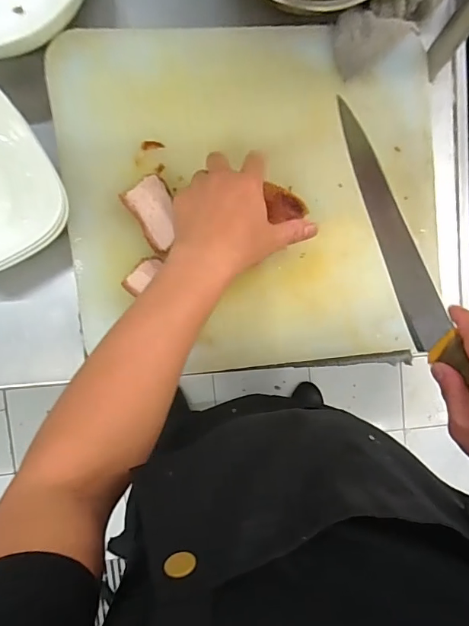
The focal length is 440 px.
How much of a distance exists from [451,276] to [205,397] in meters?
0.893

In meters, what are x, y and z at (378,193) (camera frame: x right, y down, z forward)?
(0.132, -0.101, 0.416)

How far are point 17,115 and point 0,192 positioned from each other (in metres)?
0.073

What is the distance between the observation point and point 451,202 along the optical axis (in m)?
0.541

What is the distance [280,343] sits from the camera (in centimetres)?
48.7

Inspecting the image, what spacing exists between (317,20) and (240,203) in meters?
0.255

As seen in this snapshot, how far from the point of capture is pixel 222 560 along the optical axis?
0.665 ft

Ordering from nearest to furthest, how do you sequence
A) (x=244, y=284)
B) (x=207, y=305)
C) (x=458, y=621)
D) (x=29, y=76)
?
(x=458, y=621) < (x=207, y=305) < (x=244, y=284) < (x=29, y=76)

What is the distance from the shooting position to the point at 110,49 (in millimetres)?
498

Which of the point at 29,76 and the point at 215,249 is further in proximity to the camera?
the point at 29,76

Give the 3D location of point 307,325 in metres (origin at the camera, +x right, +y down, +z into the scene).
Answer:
(0.084, 0.019, 0.492)

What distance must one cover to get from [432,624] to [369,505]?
60 millimetres

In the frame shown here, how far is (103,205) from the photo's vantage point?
1.619 ft

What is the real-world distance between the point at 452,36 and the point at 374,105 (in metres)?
0.090

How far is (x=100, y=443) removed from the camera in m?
0.309

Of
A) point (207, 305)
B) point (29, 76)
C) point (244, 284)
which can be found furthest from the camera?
point (29, 76)

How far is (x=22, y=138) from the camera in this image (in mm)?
464

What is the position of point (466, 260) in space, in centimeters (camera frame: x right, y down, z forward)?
(28.3, -5.8, 53.5)

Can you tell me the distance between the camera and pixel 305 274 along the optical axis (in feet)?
1.622

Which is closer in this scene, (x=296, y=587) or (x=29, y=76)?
(x=296, y=587)

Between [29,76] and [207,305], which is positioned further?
[29,76]

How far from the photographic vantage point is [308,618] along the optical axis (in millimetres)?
175

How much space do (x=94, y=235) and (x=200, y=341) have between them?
15.4 centimetres
